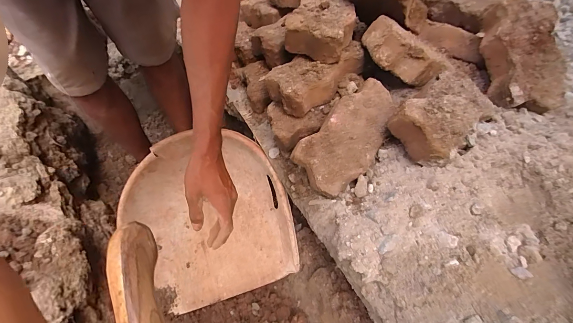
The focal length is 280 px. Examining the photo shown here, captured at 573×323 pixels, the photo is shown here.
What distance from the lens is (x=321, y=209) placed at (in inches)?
20.37

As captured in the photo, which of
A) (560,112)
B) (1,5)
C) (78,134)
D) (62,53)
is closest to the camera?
(1,5)

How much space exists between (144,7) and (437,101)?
519 mm

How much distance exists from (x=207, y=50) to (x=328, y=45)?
22.6 cm

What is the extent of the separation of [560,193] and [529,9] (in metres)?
0.375

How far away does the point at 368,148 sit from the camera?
490 millimetres

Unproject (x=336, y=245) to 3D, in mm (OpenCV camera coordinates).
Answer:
(84, 142, 472)

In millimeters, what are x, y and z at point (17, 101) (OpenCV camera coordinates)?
(-600, -134, 623)

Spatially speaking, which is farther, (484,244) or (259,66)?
(259,66)

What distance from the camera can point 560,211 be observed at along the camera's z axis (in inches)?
15.20

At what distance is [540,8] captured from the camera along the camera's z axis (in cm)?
54.2

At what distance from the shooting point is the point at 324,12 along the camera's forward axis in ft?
1.744

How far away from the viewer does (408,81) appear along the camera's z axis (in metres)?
0.526

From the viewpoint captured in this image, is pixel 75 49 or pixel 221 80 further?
pixel 75 49

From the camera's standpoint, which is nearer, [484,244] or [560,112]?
[484,244]

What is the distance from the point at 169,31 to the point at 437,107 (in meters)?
0.527

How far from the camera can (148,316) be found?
226 mm

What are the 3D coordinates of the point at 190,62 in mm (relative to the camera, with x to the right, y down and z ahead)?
(-138, -142, 400)

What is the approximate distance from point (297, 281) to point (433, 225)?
33.6 centimetres

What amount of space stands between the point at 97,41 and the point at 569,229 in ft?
2.659

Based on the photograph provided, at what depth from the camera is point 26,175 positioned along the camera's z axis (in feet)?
1.897

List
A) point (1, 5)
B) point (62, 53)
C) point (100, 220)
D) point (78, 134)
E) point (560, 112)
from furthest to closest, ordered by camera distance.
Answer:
point (78, 134) → point (100, 220) → point (560, 112) → point (62, 53) → point (1, 5)

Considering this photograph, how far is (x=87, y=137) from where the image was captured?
87.2cm
